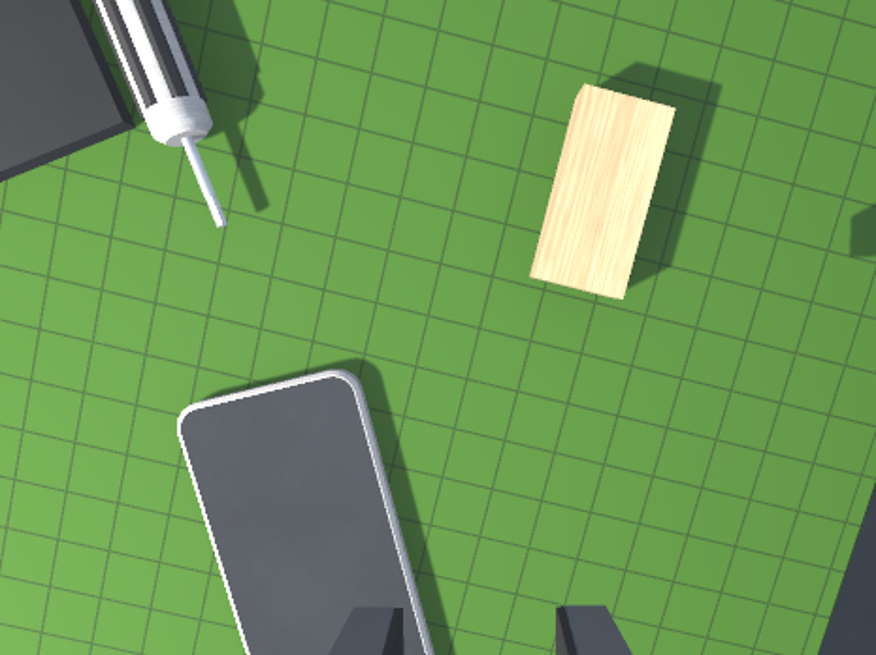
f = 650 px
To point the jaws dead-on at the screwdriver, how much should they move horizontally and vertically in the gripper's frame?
10.2 centimeters to the left; 13.0 centimeters up.
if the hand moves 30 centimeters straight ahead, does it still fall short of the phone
No.
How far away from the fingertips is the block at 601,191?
Approximately 15.1 centimeters.
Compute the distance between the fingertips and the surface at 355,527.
Approximately 13.1 centimeters.
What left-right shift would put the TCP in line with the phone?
6.5 centimeters to the left.
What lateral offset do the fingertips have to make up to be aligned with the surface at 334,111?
5.1 centimeters to the left.
